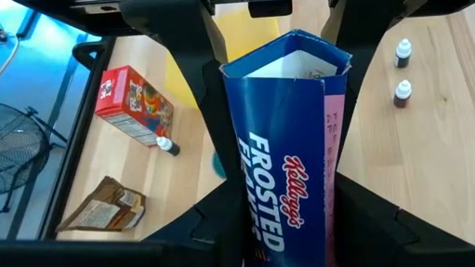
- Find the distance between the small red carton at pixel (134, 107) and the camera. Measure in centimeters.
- Approximately 41.5 cm
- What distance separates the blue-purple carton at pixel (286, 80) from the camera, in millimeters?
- Approximately 65 mm
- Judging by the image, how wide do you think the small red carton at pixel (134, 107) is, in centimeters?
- Approximately 7.9 cm
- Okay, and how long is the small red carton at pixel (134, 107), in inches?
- Approximately 4.9 in
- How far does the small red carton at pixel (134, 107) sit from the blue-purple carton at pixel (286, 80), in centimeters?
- Approximately 39.2 cm
